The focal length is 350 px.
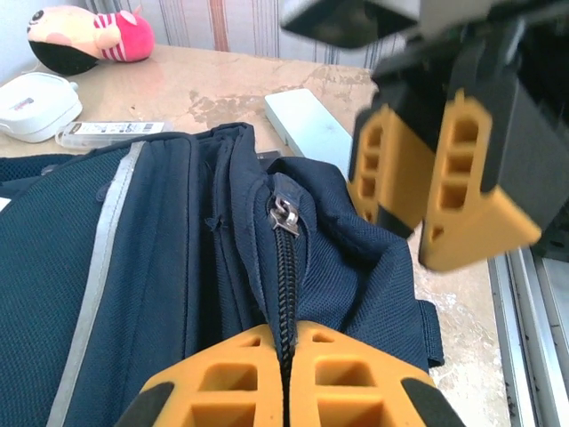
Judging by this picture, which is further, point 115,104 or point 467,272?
point 115,104

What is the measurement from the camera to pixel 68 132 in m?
0.417

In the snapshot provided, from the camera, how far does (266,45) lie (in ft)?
2.212

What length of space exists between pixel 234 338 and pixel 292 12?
0.107 m

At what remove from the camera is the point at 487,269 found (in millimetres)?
302

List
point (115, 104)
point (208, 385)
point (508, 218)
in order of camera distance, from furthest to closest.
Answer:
point (115, 104)
point (508, 218)
point (208, 385)

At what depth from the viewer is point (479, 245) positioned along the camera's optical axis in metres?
0.109

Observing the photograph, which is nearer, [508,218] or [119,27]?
[508,218]

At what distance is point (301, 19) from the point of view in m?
0.122

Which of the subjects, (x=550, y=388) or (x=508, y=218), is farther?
(x=550, y=388)

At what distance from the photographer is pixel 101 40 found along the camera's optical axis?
0.540 m

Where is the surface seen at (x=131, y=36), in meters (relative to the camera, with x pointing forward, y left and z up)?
(0.553, 0.240, 0.282)

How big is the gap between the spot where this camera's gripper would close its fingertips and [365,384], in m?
0.030

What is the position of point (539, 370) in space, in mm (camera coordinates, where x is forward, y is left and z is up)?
(255, -190, -116)

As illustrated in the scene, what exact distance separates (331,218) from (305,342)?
0.057m

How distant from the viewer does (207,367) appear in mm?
69

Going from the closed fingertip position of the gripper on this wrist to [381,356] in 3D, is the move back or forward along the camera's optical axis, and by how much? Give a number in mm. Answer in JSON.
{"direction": "back", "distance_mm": 22}

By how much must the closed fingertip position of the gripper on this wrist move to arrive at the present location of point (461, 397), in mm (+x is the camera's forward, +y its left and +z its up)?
(138, -119, -88)

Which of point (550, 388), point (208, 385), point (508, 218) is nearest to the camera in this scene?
point (208, 385)

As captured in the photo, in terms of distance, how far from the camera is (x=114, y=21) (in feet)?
1.777

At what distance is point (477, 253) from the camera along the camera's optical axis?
0.112m

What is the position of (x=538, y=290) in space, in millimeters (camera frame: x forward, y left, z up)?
(290, -216, -65)

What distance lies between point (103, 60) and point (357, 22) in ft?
1.998

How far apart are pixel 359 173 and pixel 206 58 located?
1.818 feet

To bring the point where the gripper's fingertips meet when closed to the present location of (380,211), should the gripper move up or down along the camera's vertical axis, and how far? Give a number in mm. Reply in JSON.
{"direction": "up", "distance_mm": 35}

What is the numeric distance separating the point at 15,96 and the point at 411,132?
1.649 ft
